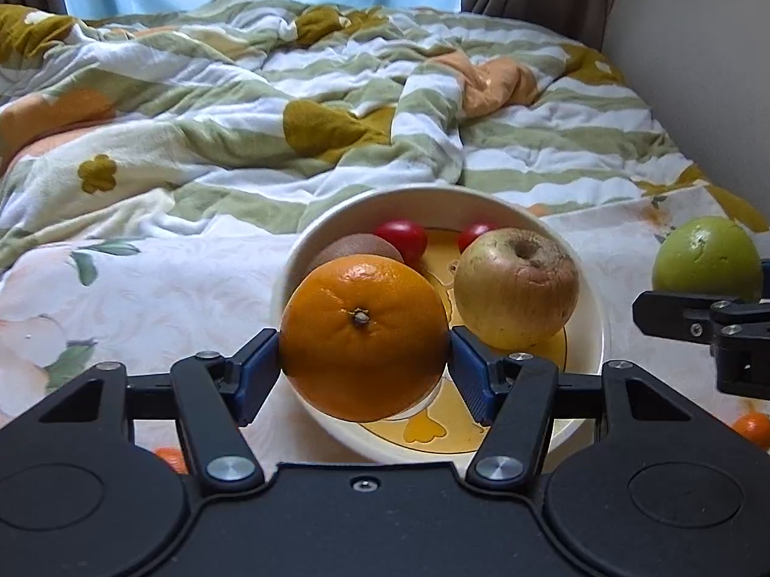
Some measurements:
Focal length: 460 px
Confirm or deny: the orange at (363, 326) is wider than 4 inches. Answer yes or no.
no
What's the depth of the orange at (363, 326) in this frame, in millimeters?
Roughly 124 millimeters from the viewpoint.
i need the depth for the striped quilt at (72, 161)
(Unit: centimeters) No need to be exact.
About 59 centimeters from the camera.
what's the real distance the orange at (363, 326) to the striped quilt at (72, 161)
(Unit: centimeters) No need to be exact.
Somewhere around 66 centimeters.
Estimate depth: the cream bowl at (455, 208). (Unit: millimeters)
Estimated at 317 millimeters.
